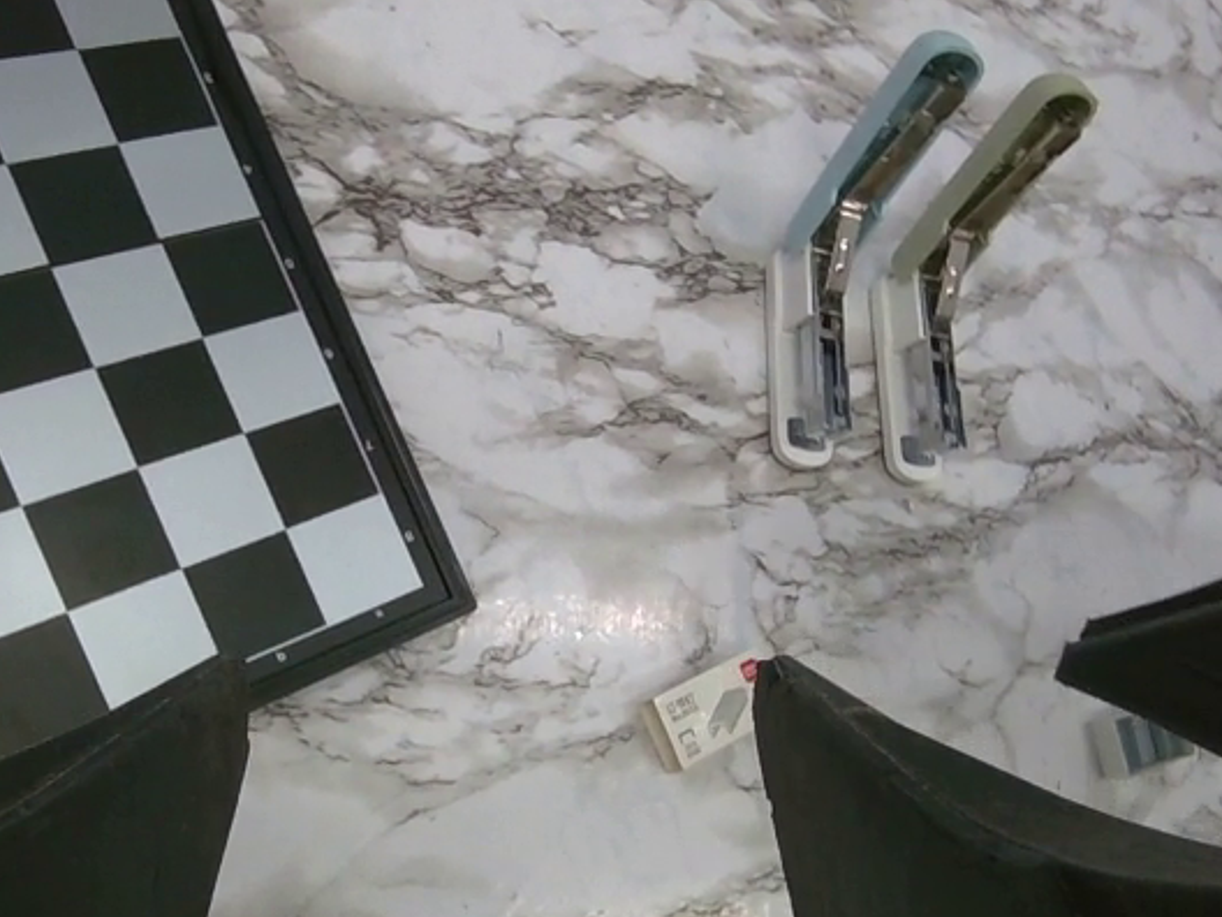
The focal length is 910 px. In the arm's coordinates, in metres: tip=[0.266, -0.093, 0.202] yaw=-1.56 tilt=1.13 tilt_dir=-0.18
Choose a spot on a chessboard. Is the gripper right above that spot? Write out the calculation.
Chessboard: pixel (100, 450)
Going straight down, the gripper lands at: (328, 721)
Offset right in the image ≈ -0.079 m
Offset up in the image ≈ 0.083 m
Image right, in the arm's axes = (cos(yaw), sin(yaw)) = (cos(-1.56), sin(-1.56)) = (0.011, -1.000)
Image up, in the arm's axes = (-sin(yaw), cos(yaw)) = (1.000, 0.011)
Move = offset right · image right + offset up · image up = -0.079 · (0.011, -1.000) + 0.083 · (1.000, 0.011) = (0.082, 0.080) m
New position = tip + move = (0.266, -0.093) + (0.082, 0.080) = (0.348, -0.013) m
Length of the move = √(0.082² + 0.080²) = 0.115 m
Lined up (within 0.02 m)? 0.115 ≥ 0.02, so no
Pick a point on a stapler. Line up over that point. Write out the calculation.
Stapler: pixel (913, 304)
Going straight down, the gripper lands at: (328, 721)
Offset right in the image ≈ 0.258 m
Offset up in the image ≈ 0.194 m
Image right, in the arm's axes = (cos(yaw), sin(yaw)) = (cos(-1.56), sin(-1.56)) = (0.011, -1.000)
Image up, in the arm's axes = (-sin(yaw), cos(yaw)) = (1.000, 0.011)
Move = offset right · image right + offset up · image up = 0.258 · (0.011, -1.000) + 0.194 · (1.000, 0.011) = (0.197, -0.256) m
New position = tip + move = (0.266, -0.093) + (0.197, -0.256) = (0.463, -0.349) m
Length of the move = √(0.197² + (-0.256)²) = 0.323 m
Lined up to begin with (within 0.02 m)? 0.323 ≥ 0.02, so no
